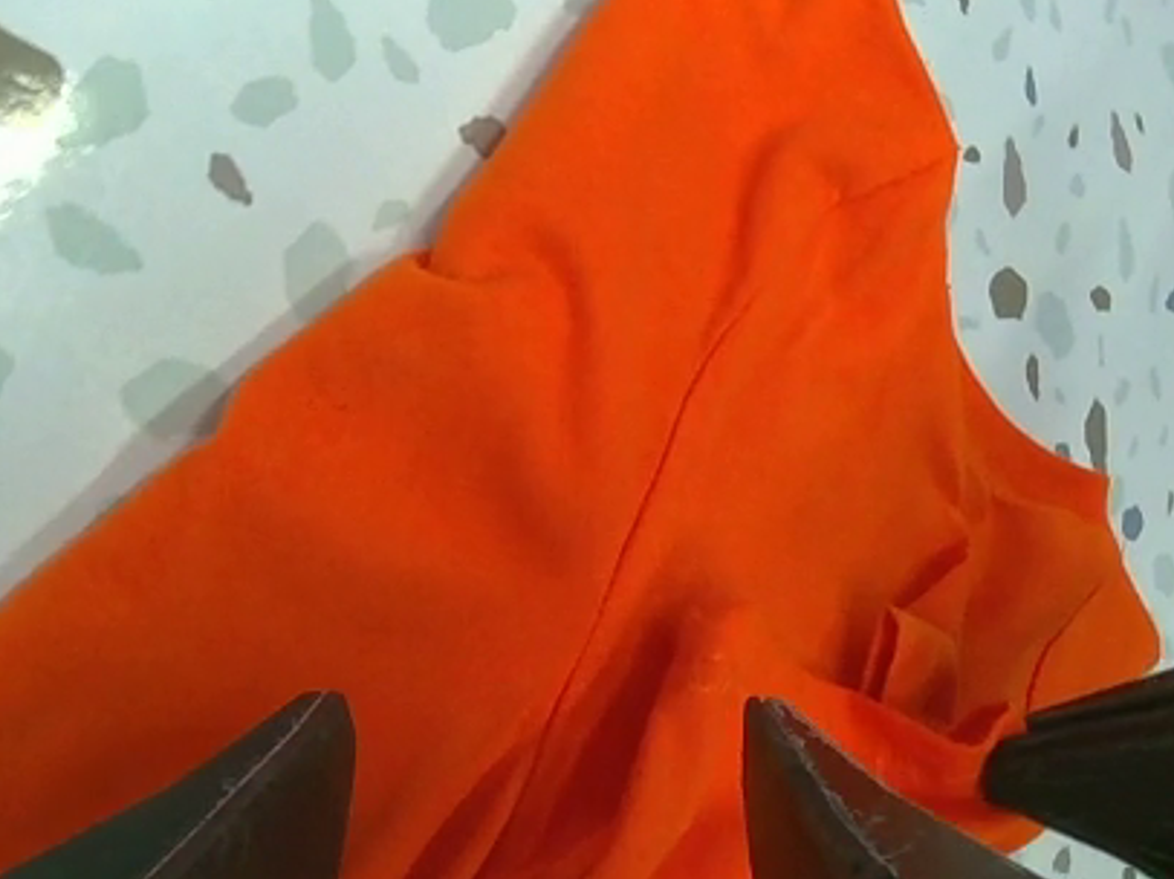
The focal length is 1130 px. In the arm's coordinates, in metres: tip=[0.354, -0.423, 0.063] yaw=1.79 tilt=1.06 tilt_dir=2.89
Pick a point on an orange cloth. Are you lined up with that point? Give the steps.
Orange cloth: pixel (649, 455)
Spot straight below the gripper: (390, 691)
Error right in the picture ≈ 0.050 m
Error up in the picture ≈ 0.041 m
Picture right, in the arm's axes = (cos(yaw), sin(yaw)) = (cos(1.79), sin(1.79)) = (-0.217, 0.976)
Picture up, in the arm's axes = (-sin(yaw), cos(yaw)) = (-0.976, -0.217)
Move = error right × picture right + error up × picture up = 0.050 × (-0.217, 0.976) + 0.041 × (-0.976, -0.217) = (-0.051, 0.040) m
Goal = tip + move = (0.354, -0.423) + (-0.051, 0.040) = (0.303, -0.383) m
Length of the move = √((-0.051)² + 0.040²) = 0.065 m
Lined up (within 0.02 m)? 0.065 ≥ 0.02, so no
